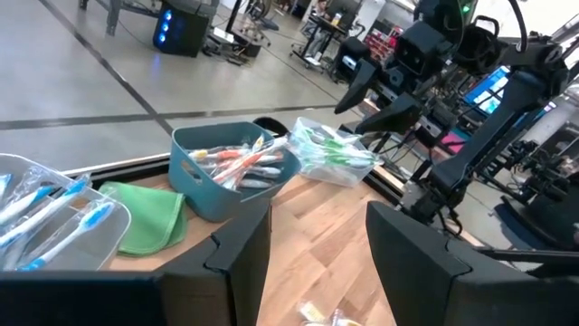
sideways move needed to align with the green cloth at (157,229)? A rough figure will do. -> Left 17 cm.
If I want the fingers aimed exactly at the blue toothbrush at (97,215), how do I shift them without going forward? A rough figure will do. -> Left 18 cm, then down 7 cm.
From the fingertips, how far forward (along the gripper axis) is the green cloth? A rough figure will do. -> Roughly 21 cm.
Along the viewing direction, how far away is the blue toothbrush at (97,215)? A rough figure will do. -> Roughly 26 cm.
